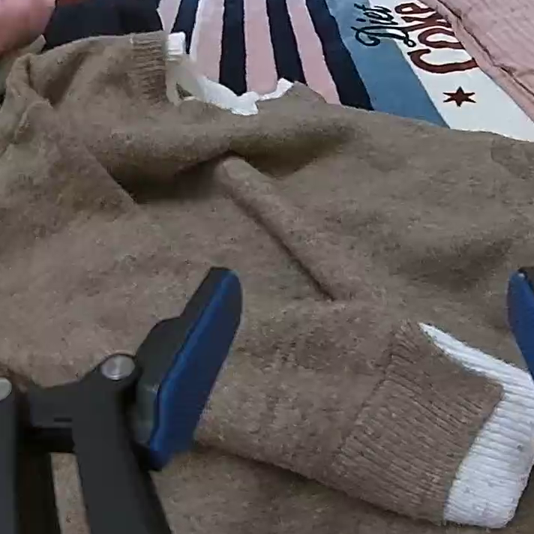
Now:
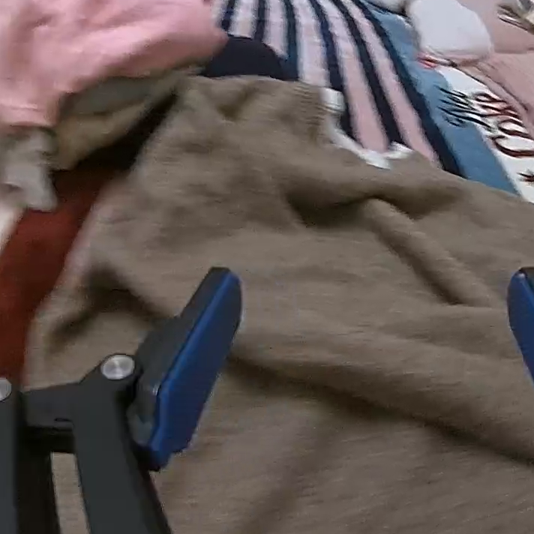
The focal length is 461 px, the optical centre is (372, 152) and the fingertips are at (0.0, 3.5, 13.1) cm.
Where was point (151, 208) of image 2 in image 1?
out of view
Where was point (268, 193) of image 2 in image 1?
[93, 174]
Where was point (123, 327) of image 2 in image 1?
out of view
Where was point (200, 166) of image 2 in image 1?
[24, 157]
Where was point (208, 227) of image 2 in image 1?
[37, 226]
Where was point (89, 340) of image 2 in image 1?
out of view
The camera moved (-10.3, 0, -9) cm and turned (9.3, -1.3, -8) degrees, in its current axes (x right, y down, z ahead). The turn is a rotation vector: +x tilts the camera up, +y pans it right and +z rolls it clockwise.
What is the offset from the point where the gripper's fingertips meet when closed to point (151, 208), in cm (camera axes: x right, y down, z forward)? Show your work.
Match in image 1: out of view, so can't triangulate
Depth by eye ≈ 31.9 cm
Right of the camera ≈ -16.7 cm
Down from the camera ≈ 4.3 cm
Offset = (right, down, depth) - fingertips = (-16.7, 4.3, 31.9) - (0.0, 3.5, 13.1) = (-16.7, 0.8, 18.8) cm
Would closing now pinch that exact spot? no
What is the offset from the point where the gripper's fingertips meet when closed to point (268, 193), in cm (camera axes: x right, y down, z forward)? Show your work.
Match in image 1: (93, 174)
Lens distortion: too large to triangulate
Depth by eye ≈ 36.4 cm
Right of the camera ≈ -8.4 cm
Down from the camera ≈ 3.3 cm
Offset = (right, down, depth) - fingertips = (-8.4, 3.3, 36.4) - (0.0, 3.5, 13.1) = (-8.4, -0.2, 23.3) cm
Would closing now pinch that exact spot? no
